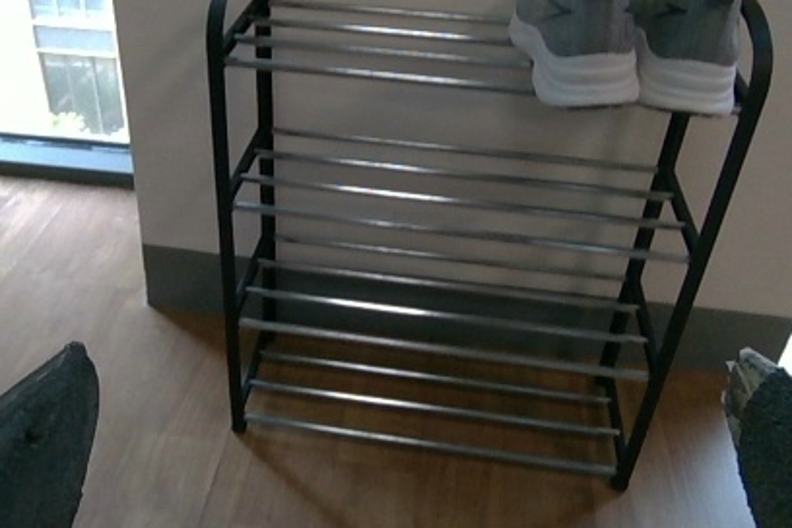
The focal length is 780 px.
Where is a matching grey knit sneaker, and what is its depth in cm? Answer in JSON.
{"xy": [571, 24], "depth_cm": 59.9}
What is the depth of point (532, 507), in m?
0.85
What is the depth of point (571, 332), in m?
0.99
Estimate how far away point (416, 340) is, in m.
1.04
